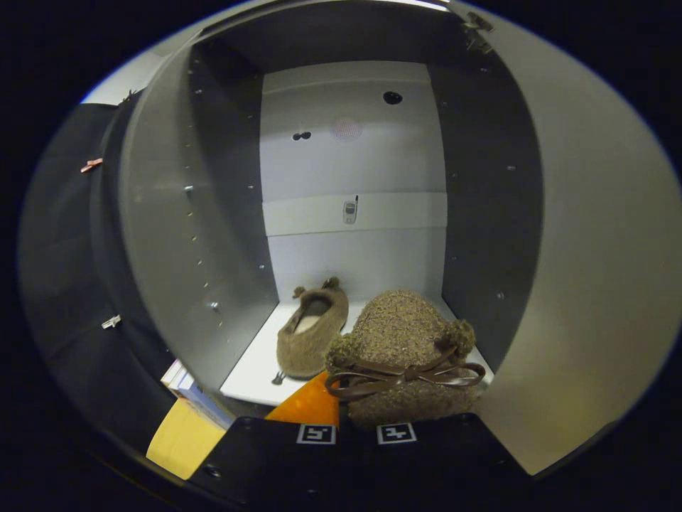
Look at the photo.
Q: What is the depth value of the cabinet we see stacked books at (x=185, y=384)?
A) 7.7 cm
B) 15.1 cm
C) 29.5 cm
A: C) 29.5 cm
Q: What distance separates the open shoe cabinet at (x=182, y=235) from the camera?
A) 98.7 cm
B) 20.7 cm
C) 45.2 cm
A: B) 20.7 cm
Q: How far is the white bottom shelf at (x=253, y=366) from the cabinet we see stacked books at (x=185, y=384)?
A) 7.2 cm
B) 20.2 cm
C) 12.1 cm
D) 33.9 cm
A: B) 20.2 cm
